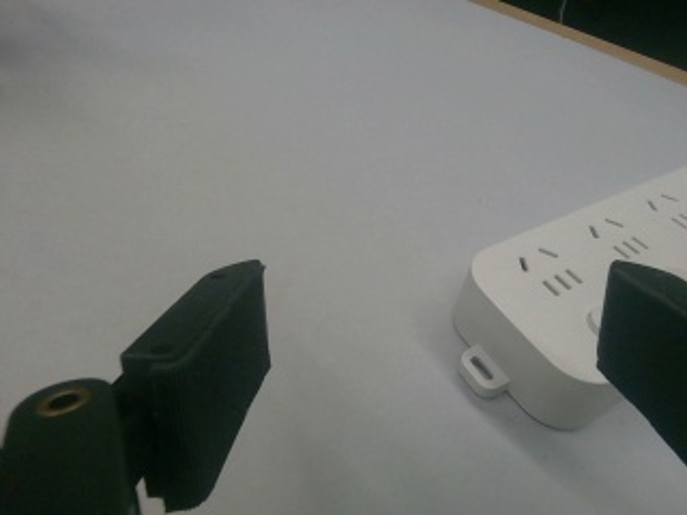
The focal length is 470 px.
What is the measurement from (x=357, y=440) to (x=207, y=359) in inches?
3.98

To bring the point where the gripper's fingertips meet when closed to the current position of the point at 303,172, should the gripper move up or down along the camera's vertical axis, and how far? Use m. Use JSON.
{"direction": "up", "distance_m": 0.054}

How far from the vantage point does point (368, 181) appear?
0.260m

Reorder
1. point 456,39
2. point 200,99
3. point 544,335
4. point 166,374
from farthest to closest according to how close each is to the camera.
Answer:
point 456,39 > point 200,99 > point 544,335 > point 166,374

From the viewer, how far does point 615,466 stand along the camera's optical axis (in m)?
0.151

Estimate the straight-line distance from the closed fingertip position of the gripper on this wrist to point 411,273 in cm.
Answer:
10.1

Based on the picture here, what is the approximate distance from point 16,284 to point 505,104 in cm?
31.2

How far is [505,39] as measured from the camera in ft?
1.416

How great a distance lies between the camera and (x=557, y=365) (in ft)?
0.469

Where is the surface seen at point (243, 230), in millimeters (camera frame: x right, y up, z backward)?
(-47, 13, -228)

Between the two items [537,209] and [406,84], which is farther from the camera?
[406,84]

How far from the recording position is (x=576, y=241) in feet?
0.606

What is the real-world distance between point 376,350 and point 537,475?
0.231 ft

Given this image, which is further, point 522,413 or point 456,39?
point 456,39

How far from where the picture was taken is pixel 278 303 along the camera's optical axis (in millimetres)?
197

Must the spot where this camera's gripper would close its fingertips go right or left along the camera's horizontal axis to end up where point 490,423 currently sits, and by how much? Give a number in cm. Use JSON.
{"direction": "right", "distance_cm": 3.4}

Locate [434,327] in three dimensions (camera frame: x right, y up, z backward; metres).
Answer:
(0.038, -0.029, -0.191)

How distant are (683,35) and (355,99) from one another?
1355 millimetres

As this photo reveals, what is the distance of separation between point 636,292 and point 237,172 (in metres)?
0.216

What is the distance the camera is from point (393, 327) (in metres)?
0.190

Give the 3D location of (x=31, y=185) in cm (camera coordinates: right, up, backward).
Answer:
(-15.5, 3.6, -24.4)

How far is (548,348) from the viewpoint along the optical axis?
0.483ft

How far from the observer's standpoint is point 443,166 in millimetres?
274

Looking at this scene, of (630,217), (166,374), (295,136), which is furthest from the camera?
(295,136)

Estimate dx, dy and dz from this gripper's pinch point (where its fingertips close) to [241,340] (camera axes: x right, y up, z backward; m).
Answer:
(-0.036, -0.008, 0.028)

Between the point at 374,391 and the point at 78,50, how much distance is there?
0.342 metres
